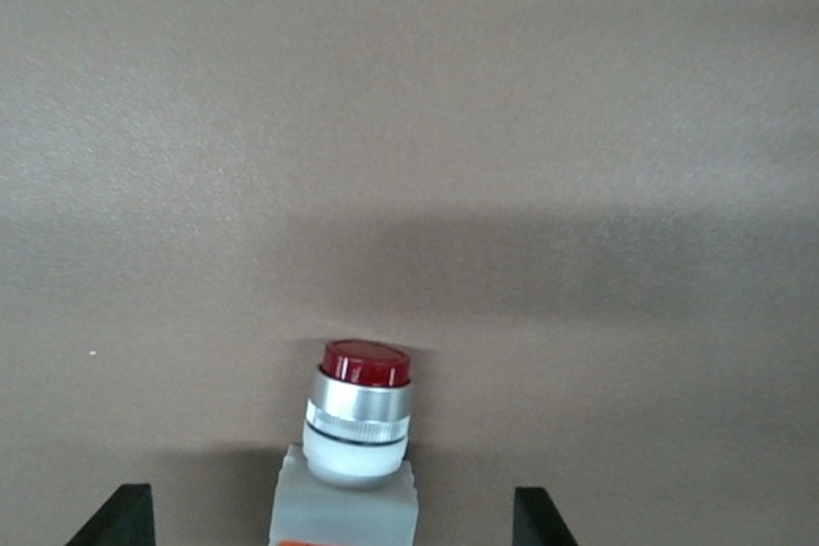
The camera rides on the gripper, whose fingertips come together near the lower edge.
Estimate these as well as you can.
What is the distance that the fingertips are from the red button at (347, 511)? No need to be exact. 0.01 m
